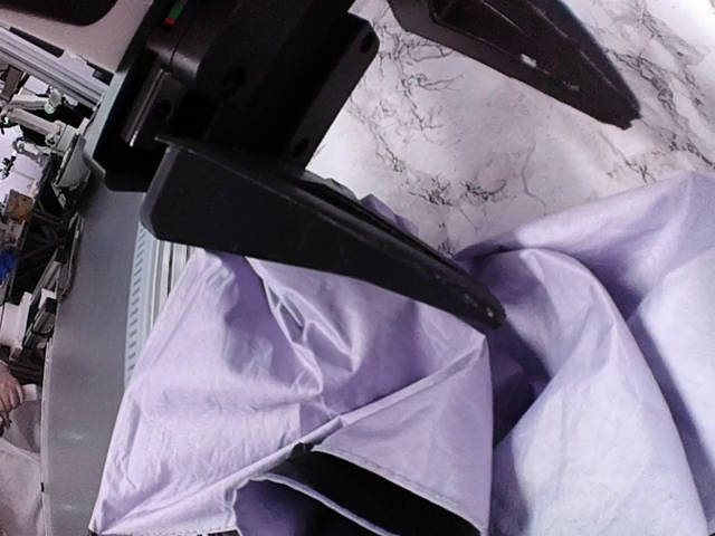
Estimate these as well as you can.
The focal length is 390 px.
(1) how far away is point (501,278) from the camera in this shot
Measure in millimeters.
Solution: roughly 123 mm
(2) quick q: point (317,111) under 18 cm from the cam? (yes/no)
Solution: yes
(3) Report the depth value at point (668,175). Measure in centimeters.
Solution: roughly 11.1 cm
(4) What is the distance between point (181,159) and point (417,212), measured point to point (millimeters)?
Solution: roughly 128 mm
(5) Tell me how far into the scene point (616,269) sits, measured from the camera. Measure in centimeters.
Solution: roughly 10.4 cm
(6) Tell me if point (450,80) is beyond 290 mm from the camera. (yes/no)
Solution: no
